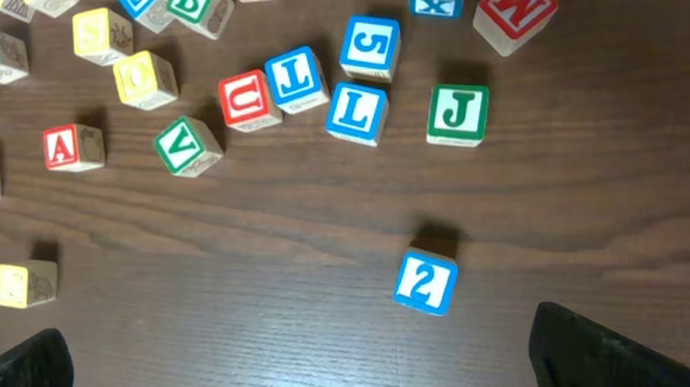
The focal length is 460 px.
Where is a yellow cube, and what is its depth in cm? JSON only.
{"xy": [144, 73], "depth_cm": 30.8}
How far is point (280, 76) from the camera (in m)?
0.280
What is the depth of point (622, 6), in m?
0.255
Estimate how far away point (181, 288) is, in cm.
32.9
